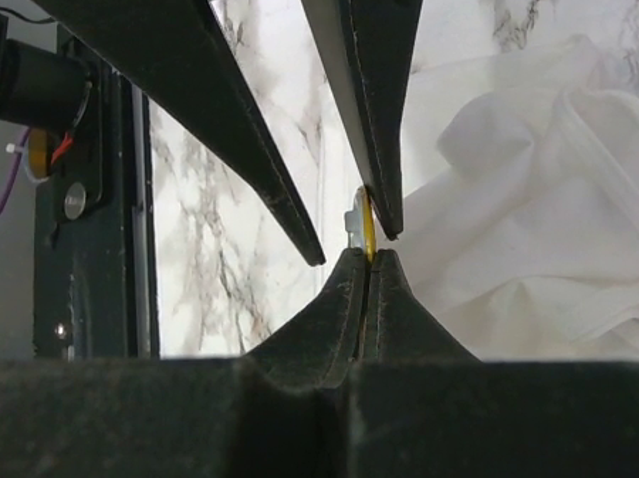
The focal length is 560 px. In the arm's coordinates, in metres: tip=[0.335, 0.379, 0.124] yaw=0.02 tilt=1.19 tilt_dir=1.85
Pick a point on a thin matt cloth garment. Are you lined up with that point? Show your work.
Thin matt cloth garment: at (541, 248)
Going straight down, the gripper lands at: (453, 275)
Error right in the picture ≈ 0.025 m
Error up in the picture ≈ 0.009 m
Picture right, in the arm's axes = (cos(yaw), sin(yaw)) = (cos(0.02), sin(0.02)) = (1.000, 0.020)
Picture up, in the arm's axes = (-sin(yaw), cos(yaw)) = (-0.020, 1.000)
Move = error right · picture right + error up · picture up = 0.025 · (1.000, 0.020) + 0.009 · (-0.020, 1.000) = (0.025, 0.009) m
New position = tip + move = (0.335, 0.379) + (0.025, 0.009) = (0.360, 0.388) m
Distance to move = √(0.025² + 0.009²) = 0.027 m
Lined up (within 0.02 m)? 0.027 ≥ 0.02, so no
